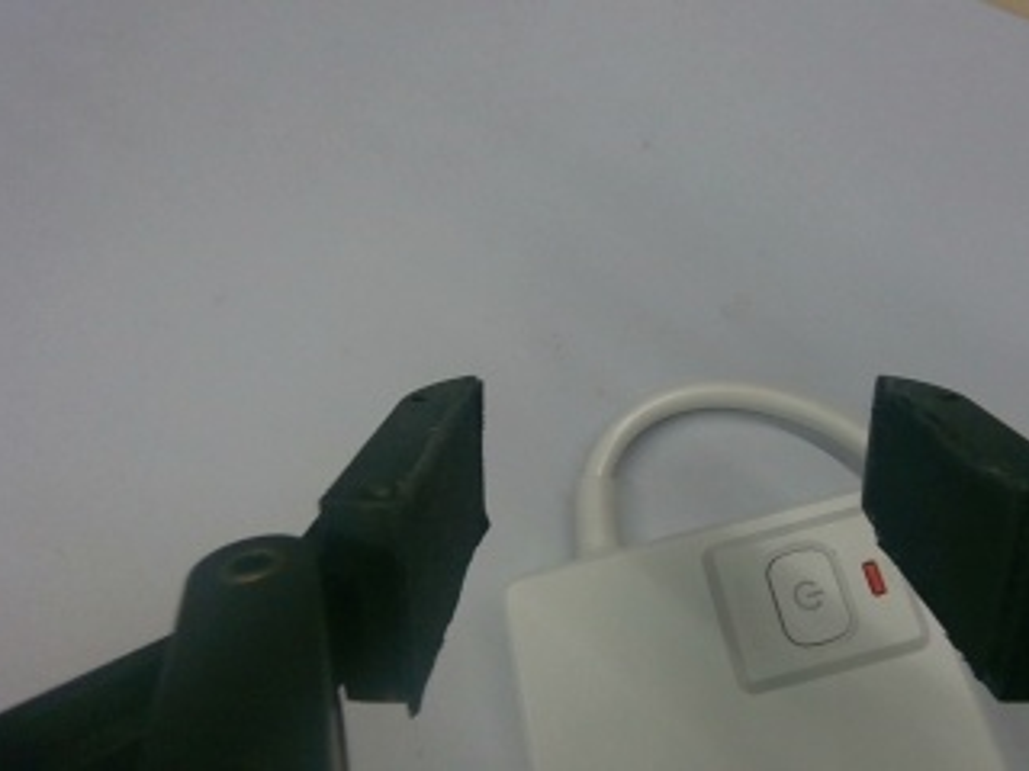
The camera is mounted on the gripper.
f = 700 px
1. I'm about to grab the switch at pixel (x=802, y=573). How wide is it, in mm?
13 millimetres.
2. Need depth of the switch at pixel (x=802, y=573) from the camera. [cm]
13.6 centimetres.
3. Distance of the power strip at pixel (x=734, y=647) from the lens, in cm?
13.3 centimetres.
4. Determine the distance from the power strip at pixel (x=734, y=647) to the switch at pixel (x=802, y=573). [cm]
1.9 centimetres.
